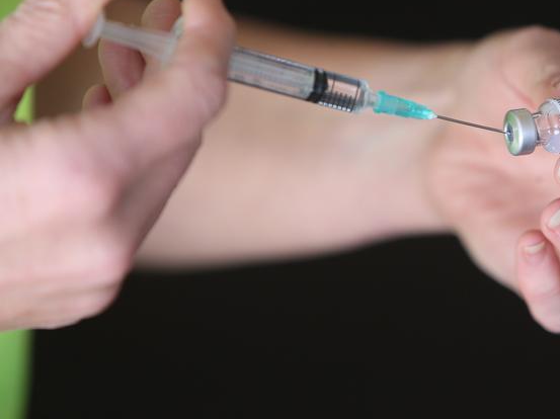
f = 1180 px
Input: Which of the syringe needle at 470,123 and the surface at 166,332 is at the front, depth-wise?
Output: the syringe needle at 470,123
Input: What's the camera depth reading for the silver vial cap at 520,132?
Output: about 0.338 m
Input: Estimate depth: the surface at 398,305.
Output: about 0.546 m
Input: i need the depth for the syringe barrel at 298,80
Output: about 0.357 m
